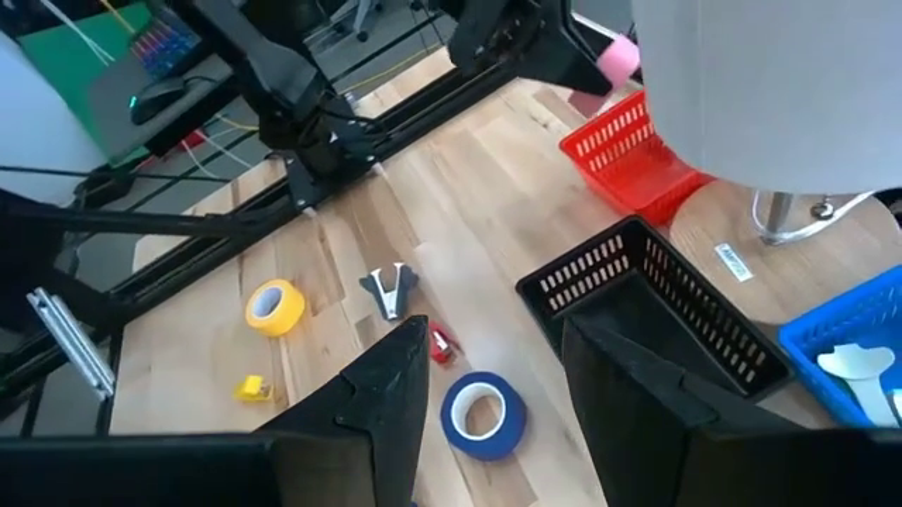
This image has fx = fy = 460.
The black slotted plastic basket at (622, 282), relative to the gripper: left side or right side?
right

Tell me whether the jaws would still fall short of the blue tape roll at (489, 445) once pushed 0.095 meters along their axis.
yep

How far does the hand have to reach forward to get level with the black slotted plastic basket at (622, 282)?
24.8 centimeters

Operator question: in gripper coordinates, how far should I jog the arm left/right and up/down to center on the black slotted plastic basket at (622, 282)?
right by 12.2 centimeters / down by 9.7 centimeters

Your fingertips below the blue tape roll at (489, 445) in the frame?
nope

